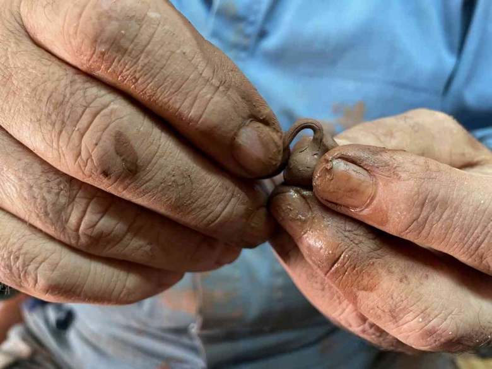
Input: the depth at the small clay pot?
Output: ~151 mm
